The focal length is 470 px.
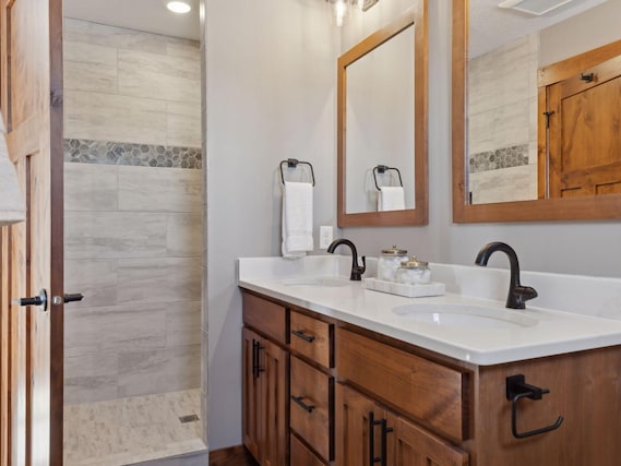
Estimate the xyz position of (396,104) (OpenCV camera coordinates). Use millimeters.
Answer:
(379, -567, 2063)

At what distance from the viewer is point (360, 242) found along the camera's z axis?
7.62 feet

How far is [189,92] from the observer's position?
10.1ft

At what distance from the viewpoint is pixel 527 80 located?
1.46 m

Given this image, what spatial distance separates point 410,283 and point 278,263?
2.73 feet

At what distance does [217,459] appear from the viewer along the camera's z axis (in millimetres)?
2132

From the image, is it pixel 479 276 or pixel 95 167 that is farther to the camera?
pixel 95 167

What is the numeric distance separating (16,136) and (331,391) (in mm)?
1303

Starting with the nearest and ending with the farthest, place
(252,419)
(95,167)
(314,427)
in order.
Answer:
1. (314,427)
2. (252,419)
3. (95,167)

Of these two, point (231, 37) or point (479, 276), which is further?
point (231, 37)

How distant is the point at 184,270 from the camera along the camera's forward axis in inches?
121

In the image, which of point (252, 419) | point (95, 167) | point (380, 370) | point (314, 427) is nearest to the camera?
point (380, 370)

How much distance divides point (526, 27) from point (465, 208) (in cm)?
61

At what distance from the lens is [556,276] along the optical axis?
134cm

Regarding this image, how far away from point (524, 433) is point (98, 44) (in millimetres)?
3004

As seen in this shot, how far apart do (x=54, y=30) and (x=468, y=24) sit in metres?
1.33

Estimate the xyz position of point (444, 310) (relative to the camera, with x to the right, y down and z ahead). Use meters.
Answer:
(0.42, 0.24, 1.48)

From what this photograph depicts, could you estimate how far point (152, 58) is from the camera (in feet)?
9.81

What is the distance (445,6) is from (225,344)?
5.60 feet

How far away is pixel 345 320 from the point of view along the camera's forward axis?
1348 millimetres

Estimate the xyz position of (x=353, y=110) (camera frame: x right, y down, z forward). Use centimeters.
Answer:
(21, -61, 233)

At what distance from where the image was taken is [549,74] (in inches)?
54.7

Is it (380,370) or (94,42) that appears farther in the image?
(94,42)
